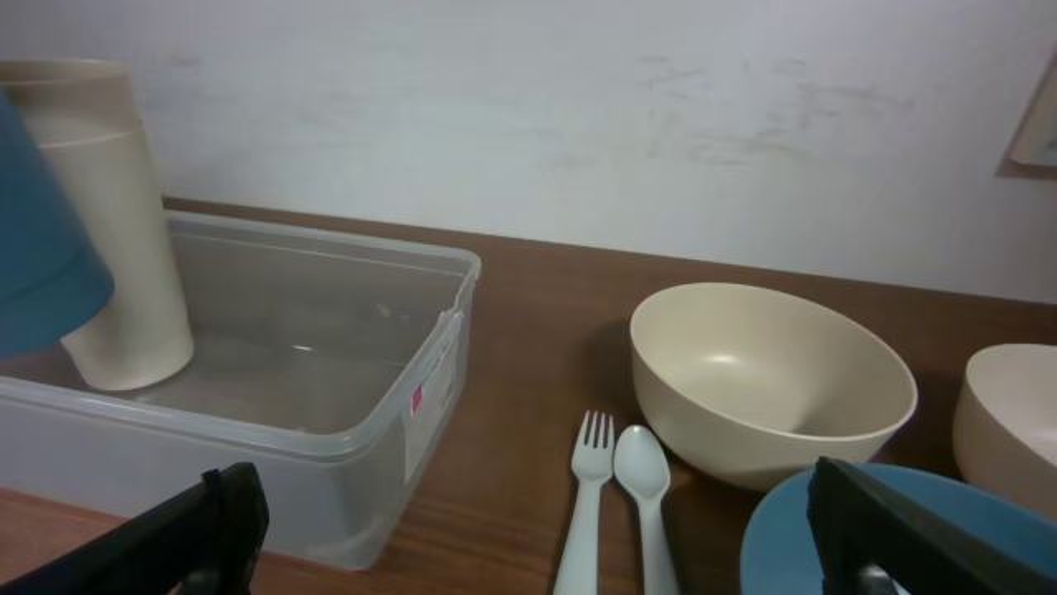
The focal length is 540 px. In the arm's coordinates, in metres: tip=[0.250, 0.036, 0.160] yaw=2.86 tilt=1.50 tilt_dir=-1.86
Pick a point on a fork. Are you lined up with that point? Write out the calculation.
Fork: pixel (592, 453)
Where the gripper would land if lowered straight down: below the picture
Offset right in the picture ≈ 0.049 m
Offset up in the picture ≈ 0.177 m
Picture right, in the arm's axes = (cos(yaw), sin(yaw)) = (cos(2.86), sin(2.86)) = (-0.961, 0.278)
Picture up, in the arm's axes = (-sin(yaw), cos(yaw)) = (-0.278, -0.961)
Move = offset right × picture right + offset up × picture up = 0.049 × (-0.961, 0.278) + 0.177 × (-0.278, -0.961) = (-0.096, -0.156) m
Target = tip + move = (0.250, 0.036) + (-0.096, -0.156) = (0.154, -0.120) m
Length of the move = √((-0.096)² + (-0.156)²) = 0.183 m
Lined up (within 0.02 m)? 0.183 ≥ 0.02, so no
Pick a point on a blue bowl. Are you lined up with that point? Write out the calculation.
Blue bowl: pixel (780, 559)
Where the gripper would land if lowered straight down: below the picture
Offset right in the picture ≈ 0.115 m
Offset up in the picture ≈ 0.080 m
Picture right, in the arm's axes = (cos(yaw), sin(yaw)) = (cos(2.86), sin(2.86)) = (-0.961, 0.278)
Picture up, in the arm's axes = (-sin(yaw), cos(yaw)) = (-0.278, -0.961)
Move = offset right × picture right + offset up × picture up = 0.115 × (-0.961, 0.278) + 0.080 × (-0.278, -0.961) = (-0.133, -0.045) m
Target = tip + move = (0.250, 0.036) + (-0.133, -0.045) = (0.117, -0.009) m
Length of the move = √((-0.133)² + (-0.045)²) = 0.140 m
Lined up (within 0.02 m)? 0.140 ≥ 0.02, so no
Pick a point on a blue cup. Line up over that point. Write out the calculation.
Blue cup: pixel (56, 283)
Where the gripper would land if lowered straight down: below the picture
Offset right in the picture ≈ -0.229 m
Offset up in the picture ≈ 0.165 m
Picture right, in the arm's axes = (cos(yaw), sin(yaw)) = (cos(2.86), sin(2.86)) = (-0.961, 0.278)
Picture up, in the arm's axes = (-sin(yaw), cos(yaw)) = (-0.278, -0.961)
Move = offset right × picture right + offset up × picture up = -0.229 × (-0.961, 0.278) + 0.165 × (-0.278, -0.961) = (0.174, -0.222) m
Target = tip + move = (0.250, 0.036) + (0.174, -0.222) = (0.424, -0.186) m
Length of the move = √(0.174² + (-0.222)²) = 0.282 m
Lined up to begin with (within 0.02 m)? 0.282 ≥ 0.02, so no
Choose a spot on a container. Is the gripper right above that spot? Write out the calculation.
Container: pixel (314, 394)
Where the gripper would land if lowered straight down: below the picture
Offset right in the picture ≈ -0.140 m
Offset up in the picture ≈ 0.230 m
Picture right, in the arm's axes = (cos(yaw), sin(yaw)) = (cos(2.86), sin(2.86)) = (-0.961, 0.278)
Picture up, in the arm's axes = (-sin(yaw), cos(yaw)) = (-0.278, -0.961)
Move = offset right × picture right + offset up × picture up = -0.140 × (-0.961, 0.278) + 0.230 × (-0.278, -0.961) = (0.071, -0.260) m
Target = tip + move = (0.250, 0.036) + (0.071, -0.260) = (0.321, -0.224) m
Length of the move = √(0.071² + (-0.260)²) = 0.270 m
Lined up (within 0.02 m)? 0.270 ≥ 0.02, so no
